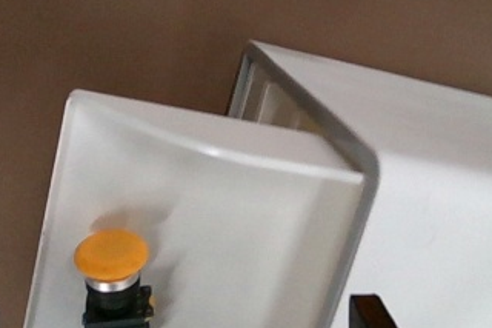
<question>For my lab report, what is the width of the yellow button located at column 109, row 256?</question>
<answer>The yellow button located at column 109, row 256 is approximately 3.8 cm in width.</answer>
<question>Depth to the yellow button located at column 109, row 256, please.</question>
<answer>Along the camera's viewing axis, the yellow button located at column 109, row 256 is 30.8 cm out.</answer>
